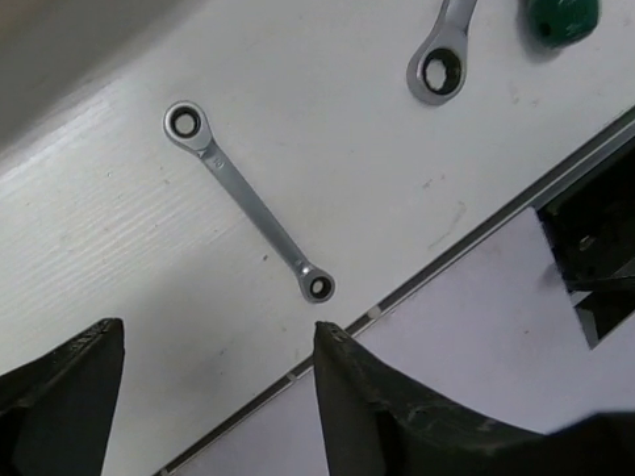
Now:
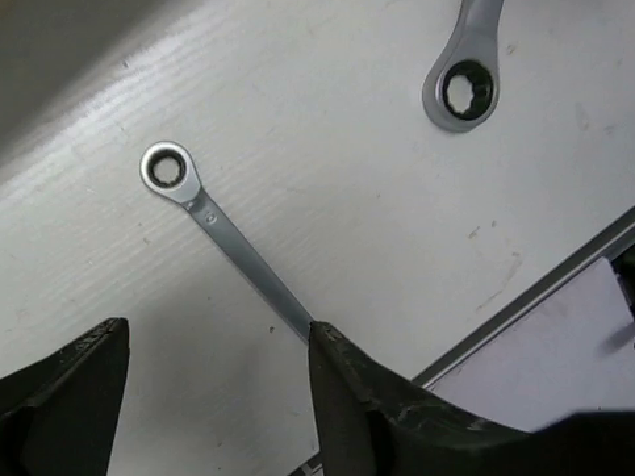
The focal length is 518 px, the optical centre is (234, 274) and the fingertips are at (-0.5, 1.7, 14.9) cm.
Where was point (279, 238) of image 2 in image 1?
[273, 181]
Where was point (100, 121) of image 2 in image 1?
[133, 82]
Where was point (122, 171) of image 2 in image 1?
[150, 123]
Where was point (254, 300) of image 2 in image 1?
[252, 233]
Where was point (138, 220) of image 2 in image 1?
[161, 164]
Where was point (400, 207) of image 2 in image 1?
[376, 161]
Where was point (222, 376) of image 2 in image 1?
[225, 296]
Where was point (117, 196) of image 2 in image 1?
[144, 143]
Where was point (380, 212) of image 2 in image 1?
[358, 164]
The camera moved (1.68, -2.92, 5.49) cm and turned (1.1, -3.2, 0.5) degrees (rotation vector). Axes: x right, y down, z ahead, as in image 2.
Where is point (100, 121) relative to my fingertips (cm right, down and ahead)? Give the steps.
In image 1: (133, 82)
Lens distortion: small
Corrected for the turn = (133, 82) rotated by (-1.1, 3.2, -0.5) degrees = (162, 96)
Shift in x = 162 - 100 = 62 px
Pixels from centre = 162 - 234 = -72 px
Depth = (focal length * move right - pixels from centre * move ahead) / shift = (518 * 1.68 - (-72) * 5.49) / 62 = (870.24 - (-395.28)) / 62 = 1265.52 / 62 = 20.4 cm
Right of the camera = (x - centre x) * depth / focal length = (100 - 234) * 20.4 / 518 = -5.3 cm
Down from the camera = (y - centre y) * depth / focal length = (121 - 274) * 20.4 / 518 = -6.0 cm
From the fingertips = (right, down, depth) - fingertips = (-5.3, -6.0, 20.4) - (-0.5, 1.7, 14.9) = (-4.8, -7.7, 5.5) cm
Is that point where the fingertips would close? no
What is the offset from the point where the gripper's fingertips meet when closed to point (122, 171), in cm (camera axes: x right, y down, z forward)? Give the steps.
In image 1: (150, 123)
Lens distortion: small
Corrected for the turn = (150, 123) rotated by (-1.1, 3.2, -0.5) degrees = (179, 135)
Shift in x = 179 - 122 = 57 px
Pixels from centre = 179 - 234 = -55 px
Depth = (focal length * move right - pixels from centre * move ahead) / shift = (518 * 1.68 - (-55) * 5.49) / 57 = (870.24 - (-301.95)) / 57 = 1172.19 / 57 = 20.6 cm
Right of the camera = (x - centre x) * depth / focal length = (122 - 234) * 20.6 / 518 = -4.5 cm
Down from the camera = (y - centre y) * depth / focal length = (171 - 274) * 20.6 / 518 = -4.1 cm
From the fingertips = (right, down, depth) - fingertips = (-4.5, -4.1, 20.6) - (-0.5, 1.7, 14.9) = (-4.0, -5.8, 5.7) cm
Is that point where the fingertips would close? no
